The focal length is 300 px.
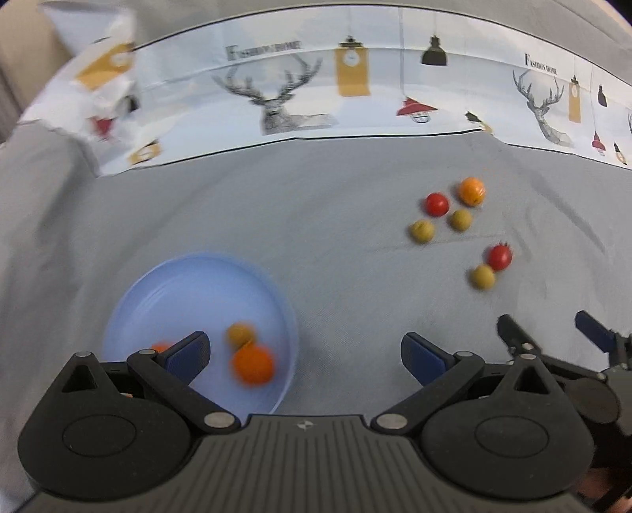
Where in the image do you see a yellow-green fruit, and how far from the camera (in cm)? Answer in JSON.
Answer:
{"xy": [240, 334], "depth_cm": 25.3}

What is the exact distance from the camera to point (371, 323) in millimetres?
278

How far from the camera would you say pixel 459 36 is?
1.236 feet

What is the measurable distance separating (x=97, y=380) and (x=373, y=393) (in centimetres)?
22.8

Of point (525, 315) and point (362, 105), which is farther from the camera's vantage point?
point (362, 105)

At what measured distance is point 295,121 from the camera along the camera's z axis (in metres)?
0.45

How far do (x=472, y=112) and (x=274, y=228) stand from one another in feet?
1.54

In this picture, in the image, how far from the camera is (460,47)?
0.40 m

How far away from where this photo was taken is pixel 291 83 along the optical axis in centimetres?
46.8

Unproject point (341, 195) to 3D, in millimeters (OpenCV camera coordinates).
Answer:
(42, -86, 365)

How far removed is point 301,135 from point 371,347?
13.02 inches

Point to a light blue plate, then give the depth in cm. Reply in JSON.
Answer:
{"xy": [166, 284], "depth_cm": 29.0}

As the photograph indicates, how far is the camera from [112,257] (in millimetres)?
320

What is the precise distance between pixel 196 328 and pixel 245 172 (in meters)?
0.23

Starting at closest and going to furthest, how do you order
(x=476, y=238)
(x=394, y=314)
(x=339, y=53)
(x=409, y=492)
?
(x=409, y=492)
(x=394, y=314)
(x=476, y=238)
(x=339, y=53)

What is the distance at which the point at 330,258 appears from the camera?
31.9 centimetres

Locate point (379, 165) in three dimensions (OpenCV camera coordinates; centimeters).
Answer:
(10.2, -14.0, 39.2)

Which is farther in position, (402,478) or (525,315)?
(525,315)

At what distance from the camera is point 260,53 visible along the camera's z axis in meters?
0.41
